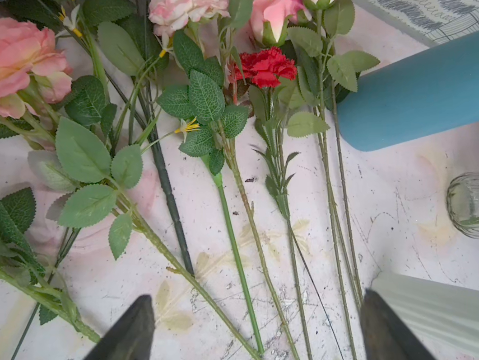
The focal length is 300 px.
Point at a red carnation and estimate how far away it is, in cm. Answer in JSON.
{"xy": [265, 65], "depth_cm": 31.4}
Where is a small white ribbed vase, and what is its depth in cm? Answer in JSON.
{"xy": [455, 314], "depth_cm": 30.9}
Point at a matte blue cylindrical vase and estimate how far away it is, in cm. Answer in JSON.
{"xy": [476, 77], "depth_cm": 27.6}
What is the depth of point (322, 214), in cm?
39.2
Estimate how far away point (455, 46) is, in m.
0.299
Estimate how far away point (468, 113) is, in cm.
29.9
